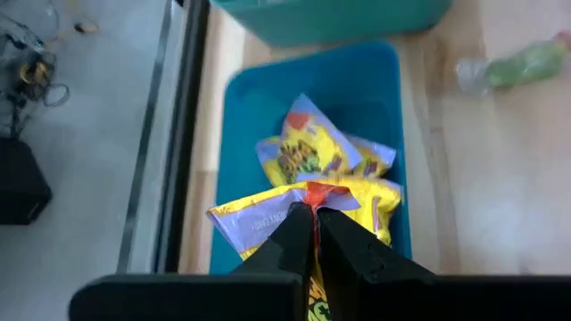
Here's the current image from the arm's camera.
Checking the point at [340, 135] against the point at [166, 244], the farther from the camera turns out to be the point at [166, 244].
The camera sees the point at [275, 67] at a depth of 21.1 cm.
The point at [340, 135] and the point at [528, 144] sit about 12.5 cm from each other.
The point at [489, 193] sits 19.5 cm from the camera.
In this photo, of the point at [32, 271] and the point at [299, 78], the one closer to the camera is the point at [299, 78].
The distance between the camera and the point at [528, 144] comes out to 19.2 cm.
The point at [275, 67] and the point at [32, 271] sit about 222.3 cm from each other.
